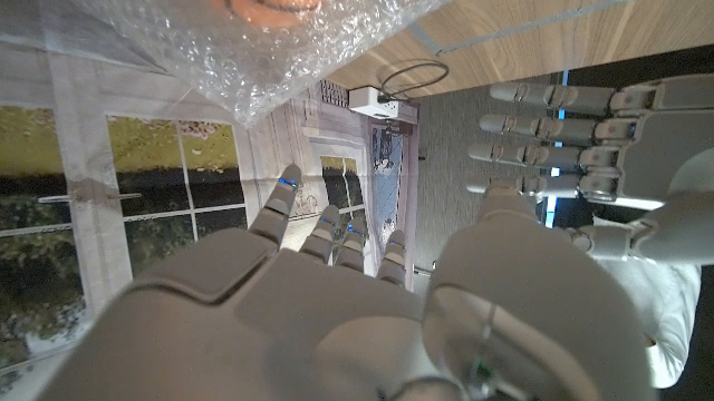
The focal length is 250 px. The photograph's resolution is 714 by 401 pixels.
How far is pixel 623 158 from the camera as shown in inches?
7.43

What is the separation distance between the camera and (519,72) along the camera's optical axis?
514 mm

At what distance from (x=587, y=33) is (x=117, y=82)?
65.7 cm

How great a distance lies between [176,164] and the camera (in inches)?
13.80

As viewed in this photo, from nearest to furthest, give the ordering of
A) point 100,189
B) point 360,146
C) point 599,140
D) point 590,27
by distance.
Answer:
point 599,140, point 100,189, point 590,27, point 360,146

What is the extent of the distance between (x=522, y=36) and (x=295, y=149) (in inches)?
16.66

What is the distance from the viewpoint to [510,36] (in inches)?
15.14

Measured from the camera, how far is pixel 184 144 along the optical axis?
1.178ft

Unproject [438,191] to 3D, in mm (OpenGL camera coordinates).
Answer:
(557, 122, -1781)

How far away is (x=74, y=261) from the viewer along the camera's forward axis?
0.925 feet

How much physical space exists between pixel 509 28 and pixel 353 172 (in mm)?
417

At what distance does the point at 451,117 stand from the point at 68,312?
1.728 m

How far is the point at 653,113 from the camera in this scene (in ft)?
0.589

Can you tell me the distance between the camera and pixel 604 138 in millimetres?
199

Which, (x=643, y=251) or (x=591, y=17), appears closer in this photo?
(x=643, y=251)

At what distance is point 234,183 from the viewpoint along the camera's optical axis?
1.314ft

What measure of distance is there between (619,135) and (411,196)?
0.707 metres

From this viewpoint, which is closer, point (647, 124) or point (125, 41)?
point (647, 124)

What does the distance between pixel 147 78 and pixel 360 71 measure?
364mm

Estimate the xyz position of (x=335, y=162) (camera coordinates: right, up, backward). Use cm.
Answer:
(-6.4, 10.7, -60.4)

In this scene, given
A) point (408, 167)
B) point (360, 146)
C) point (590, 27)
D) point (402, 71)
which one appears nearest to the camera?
point (590, 27)

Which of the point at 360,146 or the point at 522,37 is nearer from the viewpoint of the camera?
the point at 522,37

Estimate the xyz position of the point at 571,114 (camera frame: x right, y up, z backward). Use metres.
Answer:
(0.186, 0.078, -0.219)
